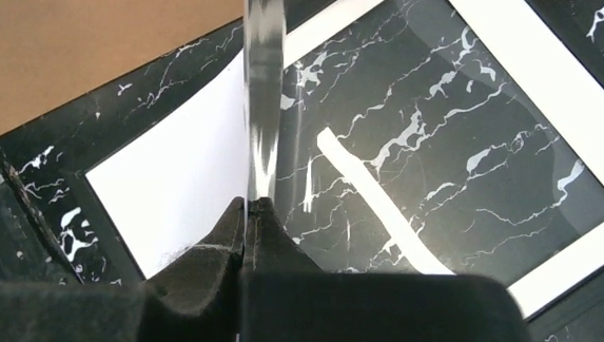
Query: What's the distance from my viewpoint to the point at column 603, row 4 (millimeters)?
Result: 402 mm
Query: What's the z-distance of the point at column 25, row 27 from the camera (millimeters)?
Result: 431 mm
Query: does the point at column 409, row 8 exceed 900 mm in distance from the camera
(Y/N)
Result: N
